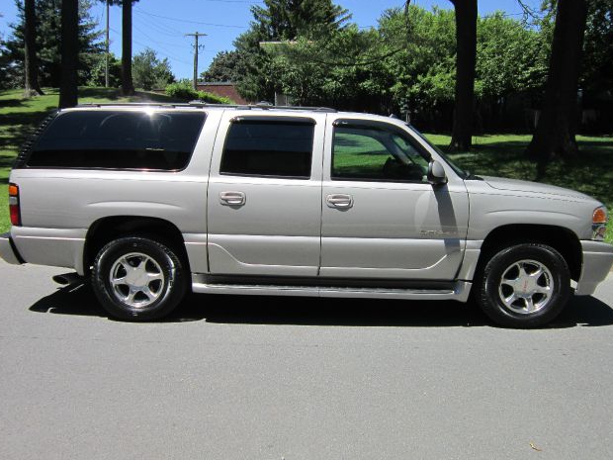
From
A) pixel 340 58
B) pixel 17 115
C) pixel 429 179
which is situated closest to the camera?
pixel 429 179

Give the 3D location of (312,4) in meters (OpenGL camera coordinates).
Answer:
(0.55, 19.46, -52.11)

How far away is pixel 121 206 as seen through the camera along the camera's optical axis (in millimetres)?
5385

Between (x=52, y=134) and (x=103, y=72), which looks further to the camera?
(x=103, y=72)

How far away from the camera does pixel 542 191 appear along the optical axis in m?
5.46

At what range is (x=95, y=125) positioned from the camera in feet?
18.4

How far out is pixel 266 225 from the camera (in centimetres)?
533

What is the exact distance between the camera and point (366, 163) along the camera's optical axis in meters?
5.63

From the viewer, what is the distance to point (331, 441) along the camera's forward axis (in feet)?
11.4

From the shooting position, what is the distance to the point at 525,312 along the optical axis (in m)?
5.52

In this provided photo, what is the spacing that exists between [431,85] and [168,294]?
29.4 meters

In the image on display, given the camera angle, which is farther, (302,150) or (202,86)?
(202,86)

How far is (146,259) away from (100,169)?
92 cm

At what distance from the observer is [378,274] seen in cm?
540

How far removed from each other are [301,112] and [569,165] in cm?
914

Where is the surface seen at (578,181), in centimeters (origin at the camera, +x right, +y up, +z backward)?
(541, 96, -1198)

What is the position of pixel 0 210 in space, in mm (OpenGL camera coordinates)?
(-5504, 356, -10870)

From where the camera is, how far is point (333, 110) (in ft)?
18.5

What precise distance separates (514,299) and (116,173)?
380 cm

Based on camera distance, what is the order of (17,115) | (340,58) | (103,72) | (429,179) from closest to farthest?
(429,179), (340,58), (17,115), (103,72)

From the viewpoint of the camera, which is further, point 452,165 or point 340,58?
point 340,58

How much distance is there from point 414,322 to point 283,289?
135cm

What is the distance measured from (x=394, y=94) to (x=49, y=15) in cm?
3047
